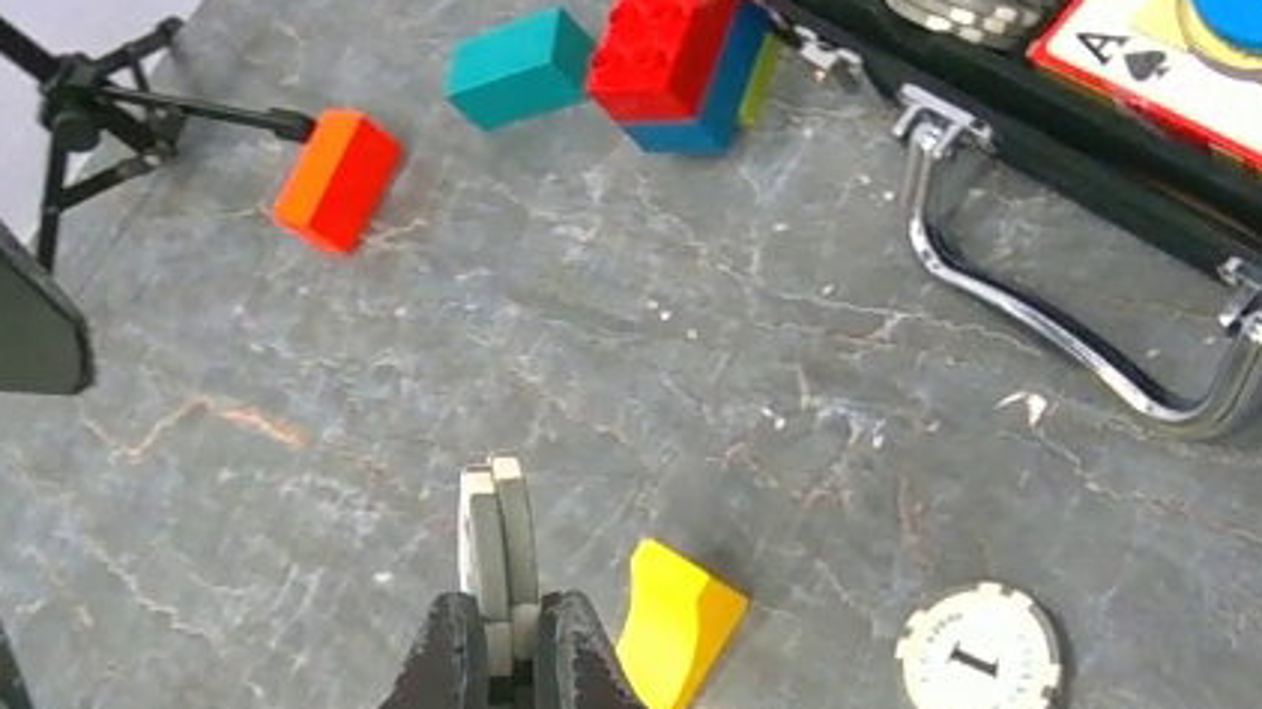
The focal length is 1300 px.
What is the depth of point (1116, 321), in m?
0.325
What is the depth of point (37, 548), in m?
0.587
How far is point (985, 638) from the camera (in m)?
0.310
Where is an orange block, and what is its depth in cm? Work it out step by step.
Pixel: (348, 160)
Endpoints: (308, 240), (369, 120)
Apparent span = sqrt((369 - 308)^2 + (240 - 120)^2) = 135 px
True span ≈ 5.4 cm
Distance = focal length * true span / apparent span = 1300 * 5.4 / 135 = 52.0 cm
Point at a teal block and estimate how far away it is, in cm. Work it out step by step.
Pixel: (515, 64)
Endpoints: (505, 24), (537, 115)
Apparent span = sqrt((537 - 505)^2 + (115 - 24)^2) = 96 px
True span ≈ 3.4 cm
Distance = focal length * true span / apparent span = 1300 * 3.4 / 96 = 46.0 cm
